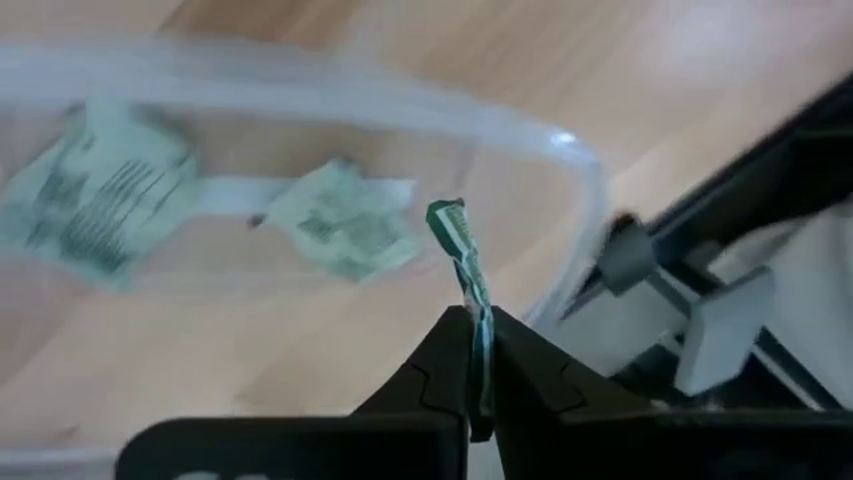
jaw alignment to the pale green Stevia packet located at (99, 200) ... left 8.6 cm, then up 3.1 cm
